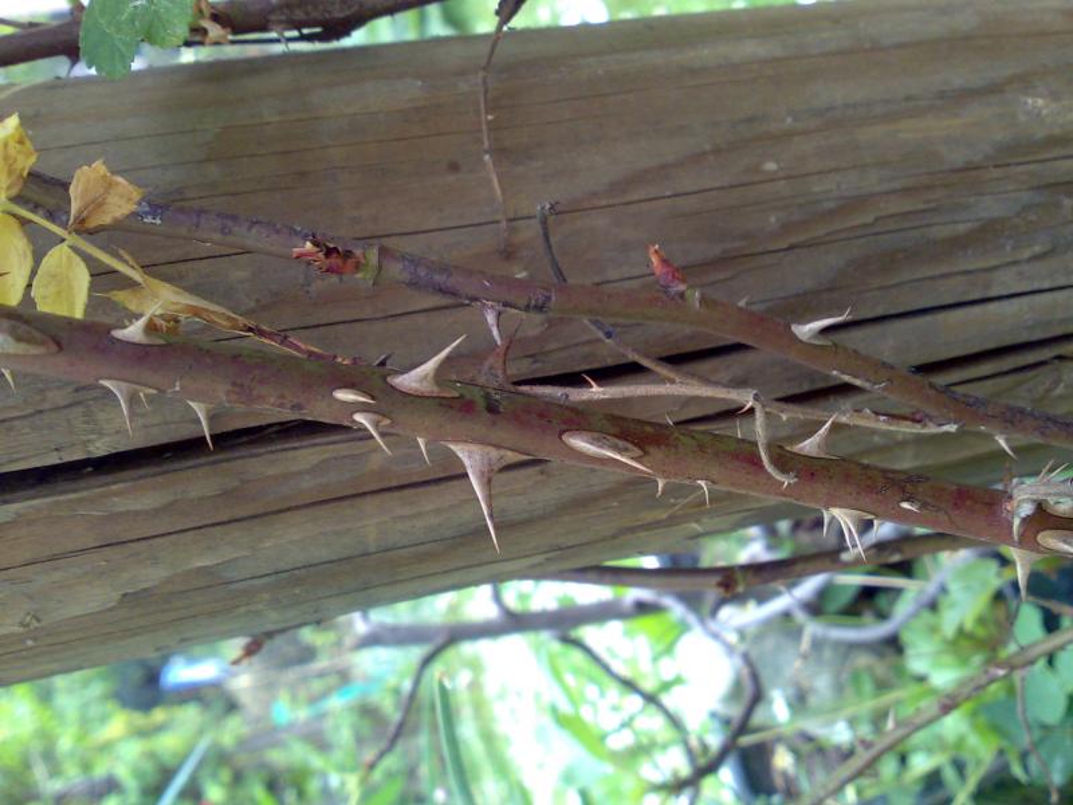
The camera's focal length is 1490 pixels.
1. Please estimate the real-world length of the small thorn at (483, 474), taking its longest visible dimension.
It's 17mm long.
2. Estimate the camera's range to the small twig at (758, 570).
Around 344mm.
3. How far away from the viewer does the small thorn at (483, 474) sit?
That's 231mm.
4. Looking at the picture, what's the actual width of the small thorn at (483, 474)?
I'd put it at 9mm.
5. Judging from the image, how far is the small thorn at (483, 474) from the yellow leaf at (62, 283)?
Roughly 71mm.
6. Distance between the curved thin branch at (602, 303) and the small twig at (758, 570) please
About 129mm apart.
7. Can you estimate how wide the small twig at (758, 570) actually is?
My estimate is 5mm.
8. So how far away from us is the curved thin branch at (602, 303) in this picture?
I'd say 235mm.
